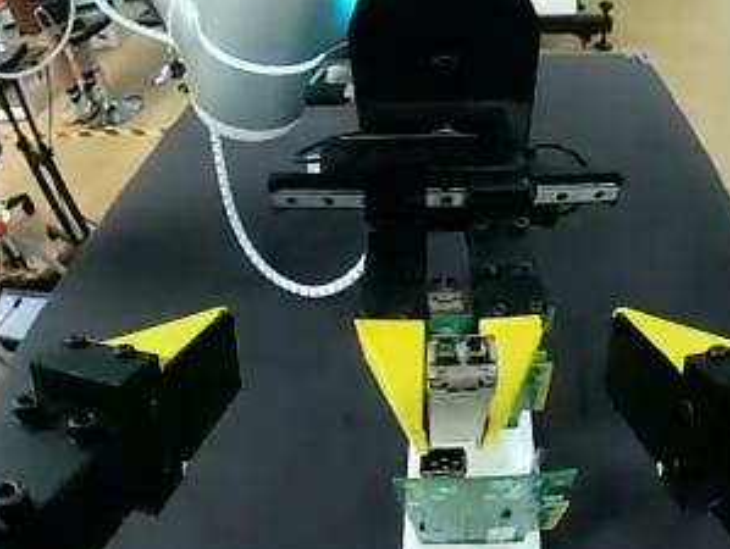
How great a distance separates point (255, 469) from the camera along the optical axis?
33.8 cm

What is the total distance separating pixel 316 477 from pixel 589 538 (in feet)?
0.574

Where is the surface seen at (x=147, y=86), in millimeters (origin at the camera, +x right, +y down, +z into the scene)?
(-1278, -988, 2635)

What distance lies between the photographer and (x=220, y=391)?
10.8 centimetres

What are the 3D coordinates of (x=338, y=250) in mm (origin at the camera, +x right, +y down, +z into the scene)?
(-24, -22, 470)

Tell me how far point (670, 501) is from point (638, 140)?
0.399 metres

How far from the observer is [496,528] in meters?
0.226

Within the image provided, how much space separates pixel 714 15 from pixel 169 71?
3252 millimetres

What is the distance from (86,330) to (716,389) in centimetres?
49.3

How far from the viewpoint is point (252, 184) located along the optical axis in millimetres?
558

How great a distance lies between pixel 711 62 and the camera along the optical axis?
1908 millimetres

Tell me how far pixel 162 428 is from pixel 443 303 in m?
0.155

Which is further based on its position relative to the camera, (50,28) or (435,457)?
(50,28)

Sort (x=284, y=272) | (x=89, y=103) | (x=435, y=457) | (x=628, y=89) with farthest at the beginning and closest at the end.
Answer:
(x=89, y=103), (x=628, y=89), (x=284, y=272), (x=435, y=457)

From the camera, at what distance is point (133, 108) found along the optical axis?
2.451 metres

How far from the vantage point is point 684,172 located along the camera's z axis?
0.451 meters

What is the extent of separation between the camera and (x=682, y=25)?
2187mm

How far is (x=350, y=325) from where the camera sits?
0.411m

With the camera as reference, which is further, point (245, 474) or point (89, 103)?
point (89, 103)

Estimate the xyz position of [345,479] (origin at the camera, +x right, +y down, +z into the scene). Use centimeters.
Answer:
(-1.7, 13.8, 32.5)

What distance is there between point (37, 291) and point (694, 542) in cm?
129.8

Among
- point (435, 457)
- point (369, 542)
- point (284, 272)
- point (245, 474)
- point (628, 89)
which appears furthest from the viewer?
point (628, 89)

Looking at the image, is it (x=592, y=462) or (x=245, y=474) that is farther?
(x=245, y=474)
